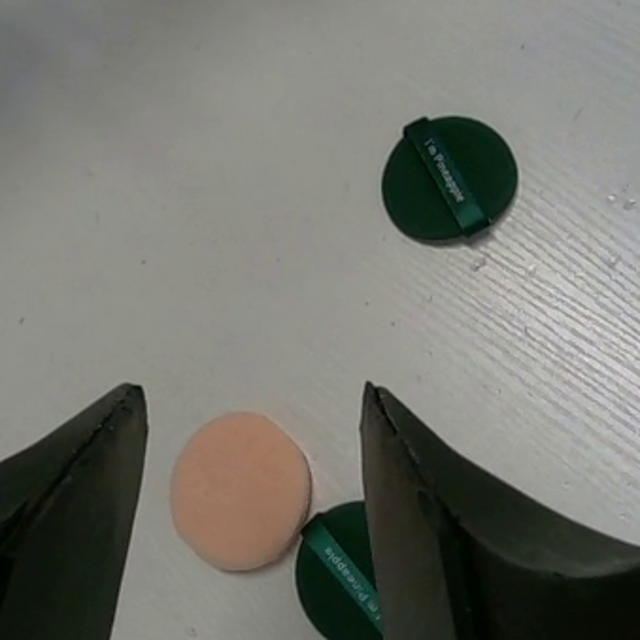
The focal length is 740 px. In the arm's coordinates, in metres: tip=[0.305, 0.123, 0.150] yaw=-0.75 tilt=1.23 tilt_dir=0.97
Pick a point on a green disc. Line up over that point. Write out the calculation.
Green disc: pixel (454, 172)
Where the gripper would land: (408, 474)
Gap right in the picture ≈ 0.026 m
Gap up in the picture ≈ 0.110 m
Picture right, in the arm's axes = (cos(yaw), sin(yaw)) = (cos(-0.75), sin(-0.75)) = (0.732, -0.682)
Picture up, in the arm's axes = (-sin(yaw), cos(yaw)) = (0.682, 0.732)
Move = gap right · picture right + gap up · picture up = 0.026 · (0.732, -0.682) + 0.110 · (0.682, 0.732) = (0.094, 0.063) m
New position = tip + move = (0.305, 0.123) + (0.094, 0.063) = (0.399, 0.186) m
Length of the move = √(0.094² + 0.063²) = 0.113 m
Lined up before the move (within 0.02 m)? 0.113 ≥ 0.02, so no
